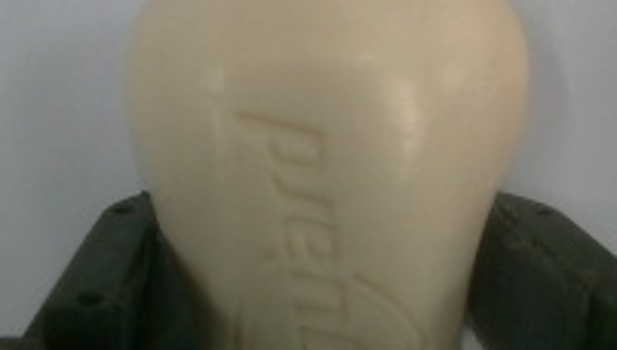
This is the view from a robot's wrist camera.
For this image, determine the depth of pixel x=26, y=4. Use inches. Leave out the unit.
4.0
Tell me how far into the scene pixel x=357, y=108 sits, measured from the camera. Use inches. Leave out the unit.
2.8
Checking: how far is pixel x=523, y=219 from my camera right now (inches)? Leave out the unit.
3.4
